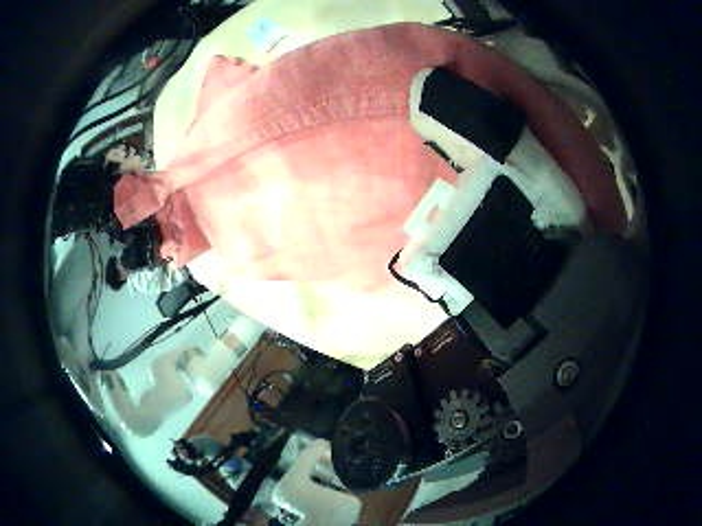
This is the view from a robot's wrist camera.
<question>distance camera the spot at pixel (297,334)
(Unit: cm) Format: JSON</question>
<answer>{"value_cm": 37.6}</answer>
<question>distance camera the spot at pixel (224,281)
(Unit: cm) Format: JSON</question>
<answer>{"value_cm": 40.5}</answer>
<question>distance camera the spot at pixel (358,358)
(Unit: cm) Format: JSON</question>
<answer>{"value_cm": 32.7}</answer>
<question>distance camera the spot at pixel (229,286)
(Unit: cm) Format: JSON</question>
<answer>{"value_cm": 40.4}</answer>
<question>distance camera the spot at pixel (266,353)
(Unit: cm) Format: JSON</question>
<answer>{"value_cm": 148.8}</answer>
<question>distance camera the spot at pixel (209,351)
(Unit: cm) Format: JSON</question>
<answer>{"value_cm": 35.9}</answer>
